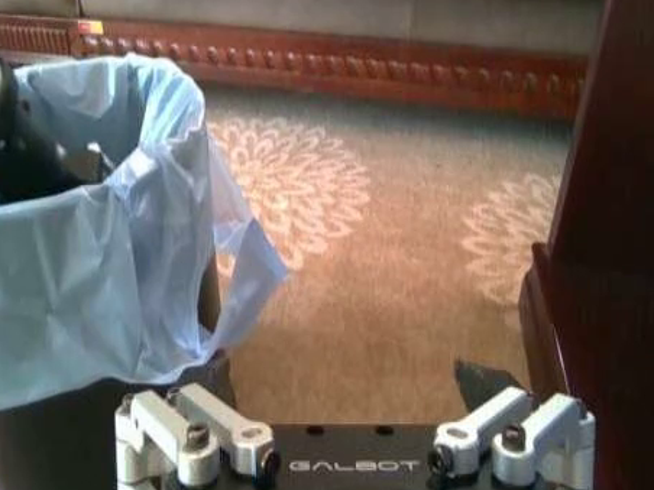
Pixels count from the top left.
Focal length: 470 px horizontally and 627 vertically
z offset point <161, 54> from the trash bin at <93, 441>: 0.592 m
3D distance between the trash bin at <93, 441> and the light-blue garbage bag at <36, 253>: 0.126 m
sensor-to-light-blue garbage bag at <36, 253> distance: 0.268 m
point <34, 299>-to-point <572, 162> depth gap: 0.242 m
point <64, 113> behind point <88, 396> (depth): 0.098 m
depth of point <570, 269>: 0.551 m
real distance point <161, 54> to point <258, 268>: 0.713 m
